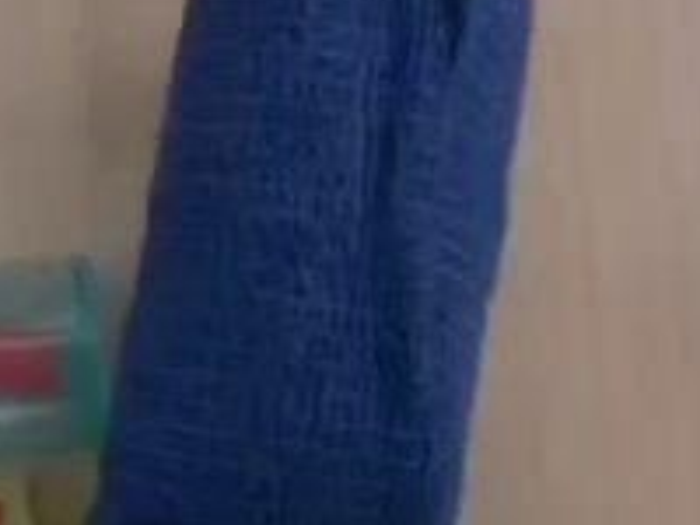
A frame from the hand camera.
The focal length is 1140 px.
Estimate the distance from the camera to the spot at (544, 449). Use cm. Roughly is fine.
Answer:
~15 cm
distance from camera to the spot at (425, 292)? Use cm. Roughly is fine.
Answer:
~10 cm
i need the depth for the spot at (694, 379)
Use cm. Roughly is fine.
Answer:
~16 cm
Looking at this photo, what's the depth of the spot at (614, 47)? Use cm. Roughly is fine.
Answer:
~16 cm
the depth at the spot at (162, 75)? Use cm. Roughly is fine.
Answer:
~15 cm
Where along the depth axis is the spot at (414, 306), counting from the camera? Use cm. Roughly is fine.
Answer:
~10 cm
Depth reading at the spot at (593, 306)? Use cm. Roughly is fine.
Answer:
~16 cm
